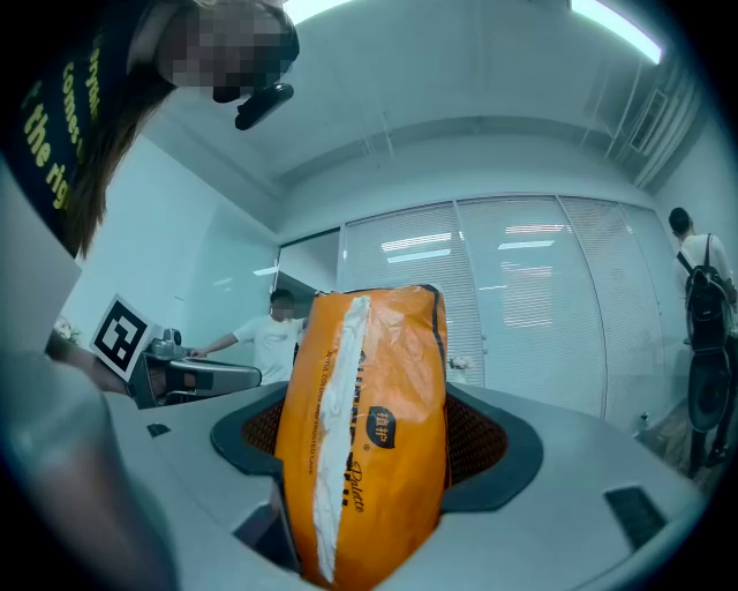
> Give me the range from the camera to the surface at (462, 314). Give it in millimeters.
1153 mm from the camera.
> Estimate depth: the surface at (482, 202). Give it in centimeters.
Somewhere near 131.6 cm.
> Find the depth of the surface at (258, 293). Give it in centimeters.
Looks like 165.2 cm.
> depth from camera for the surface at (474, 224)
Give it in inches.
Estimated at 50.7 in.
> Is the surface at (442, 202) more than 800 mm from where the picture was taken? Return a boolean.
true
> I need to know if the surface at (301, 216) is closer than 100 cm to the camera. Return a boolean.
false
